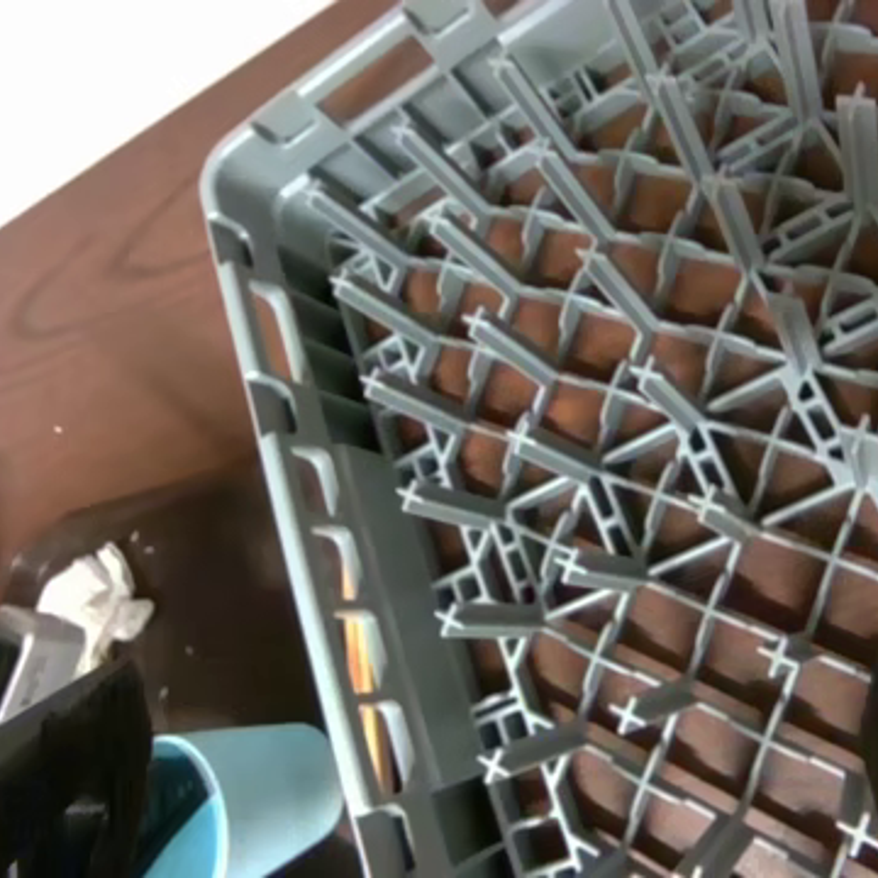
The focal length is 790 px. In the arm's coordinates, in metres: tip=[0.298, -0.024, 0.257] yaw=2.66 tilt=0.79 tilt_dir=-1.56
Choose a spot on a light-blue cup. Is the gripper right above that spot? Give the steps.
Light-blue cup: at (267, 815)
Spot straight below the gripper: (782, 668)
Offset right in the picture: about -0.201 m
Offset up in the picture: about -0.062 m
Picture right, in the arm's axes = (cos(yaw), sin(yaw)) = (cos(2.66), sin(2.66)) = (-0.886, 0.463)
Picture up, in the arm's axes = (-sin(yaw), cos(yaw)) = (-0.463, -0.886)
Move = offset right * picture right + offset up * picture up = -0.201 * (-0.886, 0.463) + (-0.062) * (-0.463, -0.886) = (0.207, -0.038) m
Goal = tip + move = (0.298, -0.024) + (0.207, -0.038) = (0.505, -0.062) m
Length of the move = sqrt(0.207^2 + (-0.038)^2) = 0.210 m
Lined up (within 0.02 m)? 0.210 >= 0.02, so no
